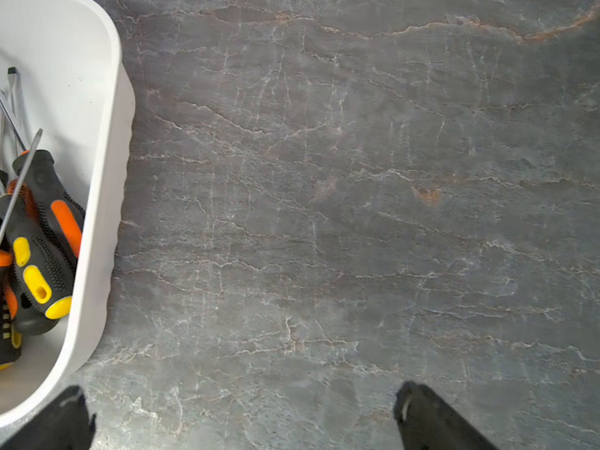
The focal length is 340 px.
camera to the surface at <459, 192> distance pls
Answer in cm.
27.7

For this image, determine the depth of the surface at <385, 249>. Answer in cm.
26.0

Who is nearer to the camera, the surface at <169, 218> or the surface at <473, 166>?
surface at <169, 218>

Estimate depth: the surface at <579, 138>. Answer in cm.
30.1

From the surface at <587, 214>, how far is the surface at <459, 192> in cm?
9.1

